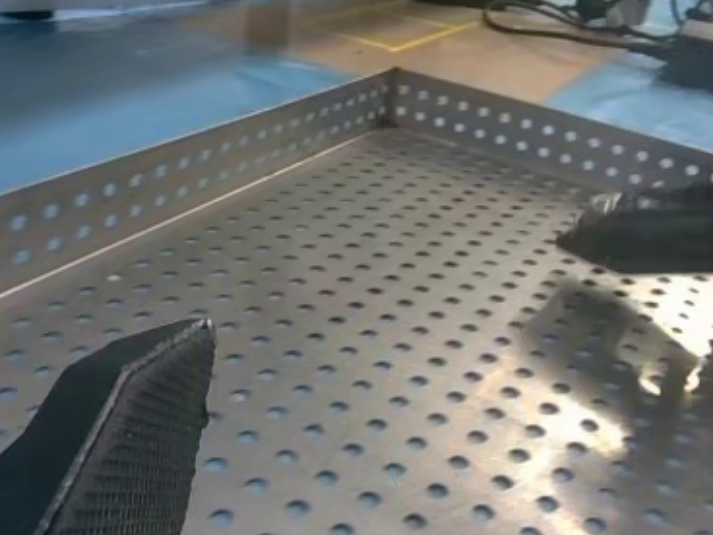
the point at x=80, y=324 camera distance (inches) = 11.1
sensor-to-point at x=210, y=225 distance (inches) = 14.2
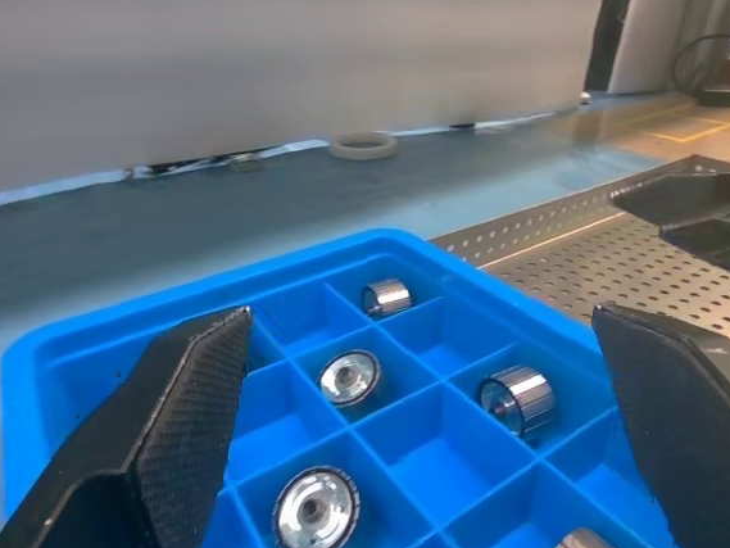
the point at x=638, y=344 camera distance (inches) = 3.4
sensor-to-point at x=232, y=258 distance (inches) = 17.1
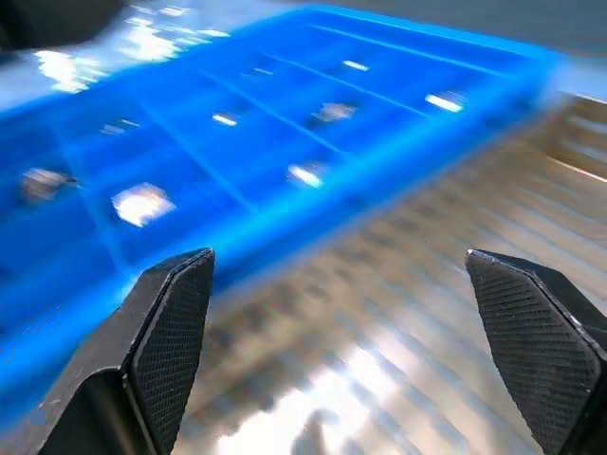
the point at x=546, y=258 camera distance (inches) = 6.7
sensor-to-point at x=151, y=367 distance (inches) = 2.5
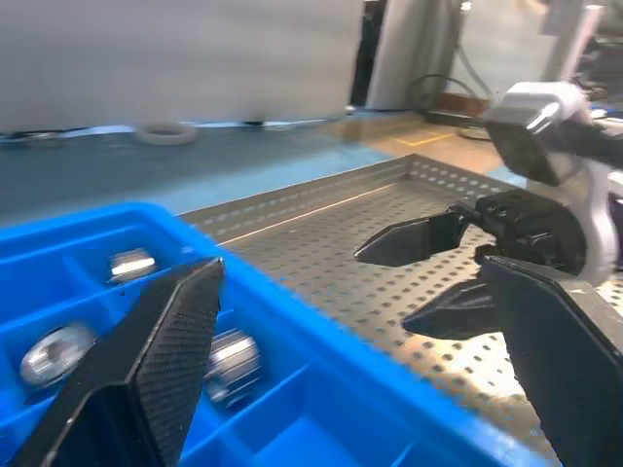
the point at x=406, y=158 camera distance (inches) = 22.2
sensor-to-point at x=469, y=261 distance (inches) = 14.8
